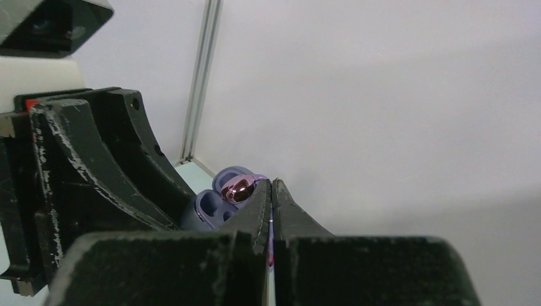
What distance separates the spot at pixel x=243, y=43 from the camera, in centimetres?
67.8 cm
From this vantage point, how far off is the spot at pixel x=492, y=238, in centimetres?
47.1 cm
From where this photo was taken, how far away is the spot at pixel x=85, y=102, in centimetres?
12.6 cm
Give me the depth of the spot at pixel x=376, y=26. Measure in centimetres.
49.5 cm
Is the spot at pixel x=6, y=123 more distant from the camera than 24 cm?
no
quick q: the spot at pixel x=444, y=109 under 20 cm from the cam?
no
